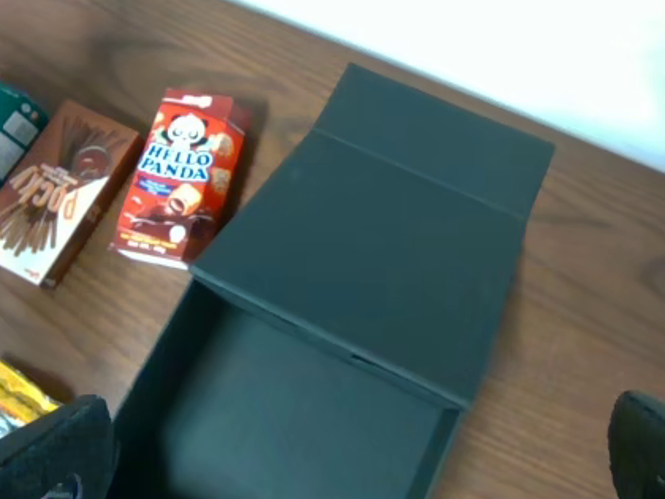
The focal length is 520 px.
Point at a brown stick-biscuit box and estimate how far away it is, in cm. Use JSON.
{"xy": [32, 230], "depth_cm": 41.1}
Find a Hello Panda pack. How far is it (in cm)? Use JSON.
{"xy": [170, 217], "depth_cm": 39.3}
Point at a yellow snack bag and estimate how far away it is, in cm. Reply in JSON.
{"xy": [0, 401], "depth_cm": 37.6}
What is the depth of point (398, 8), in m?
0.437
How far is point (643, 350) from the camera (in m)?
0.397
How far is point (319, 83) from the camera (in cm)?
47.2
